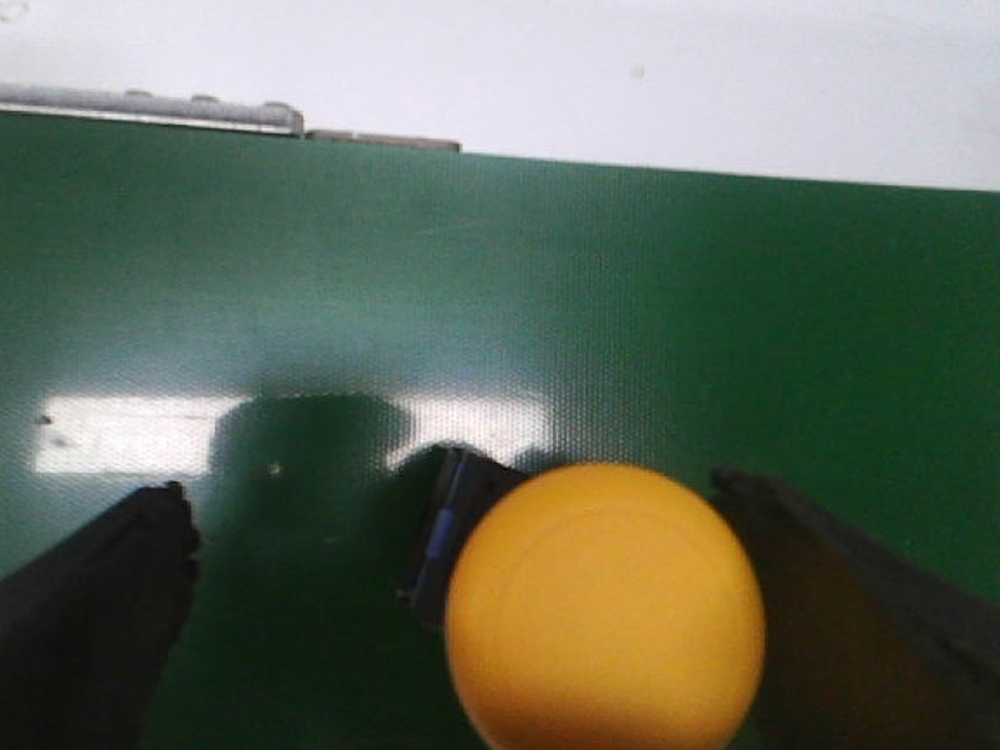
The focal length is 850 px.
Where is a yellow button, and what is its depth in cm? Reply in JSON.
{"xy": [605, 615], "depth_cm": 10.0}
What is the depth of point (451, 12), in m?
0.255
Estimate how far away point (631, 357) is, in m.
0.179
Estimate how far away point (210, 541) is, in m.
0.166
